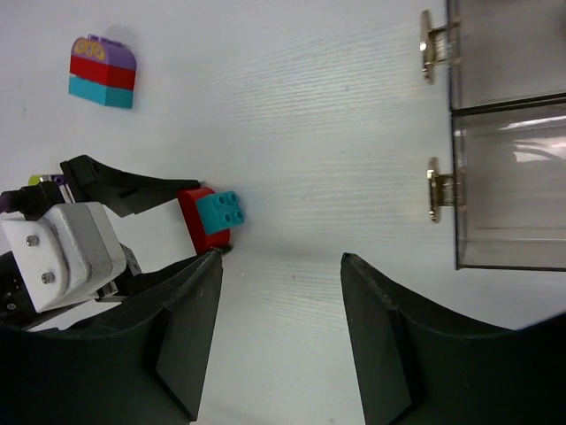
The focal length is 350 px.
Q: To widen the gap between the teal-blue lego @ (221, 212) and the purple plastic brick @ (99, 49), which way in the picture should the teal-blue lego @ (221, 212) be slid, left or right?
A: right
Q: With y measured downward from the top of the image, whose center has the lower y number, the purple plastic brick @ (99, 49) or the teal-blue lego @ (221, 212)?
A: the purple plastic brick
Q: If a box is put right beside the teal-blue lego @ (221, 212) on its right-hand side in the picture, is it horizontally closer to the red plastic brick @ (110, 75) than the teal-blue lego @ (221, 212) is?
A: no
